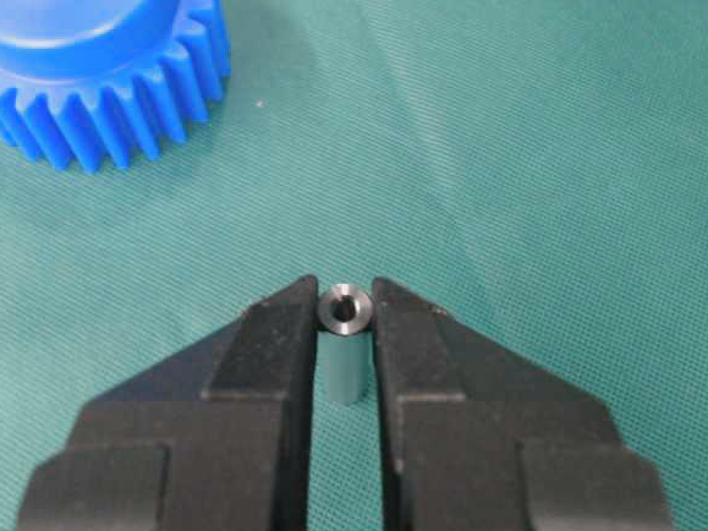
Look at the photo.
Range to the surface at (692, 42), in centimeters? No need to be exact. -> 25 centimeters
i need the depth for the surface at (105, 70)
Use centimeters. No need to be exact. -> 21 centimeters
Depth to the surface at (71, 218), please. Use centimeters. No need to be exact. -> 23 centimeters
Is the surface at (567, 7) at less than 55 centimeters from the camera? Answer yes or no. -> yes
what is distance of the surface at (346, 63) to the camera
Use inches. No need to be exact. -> 10 inches
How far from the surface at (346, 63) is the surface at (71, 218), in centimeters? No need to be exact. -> 10 centimeters
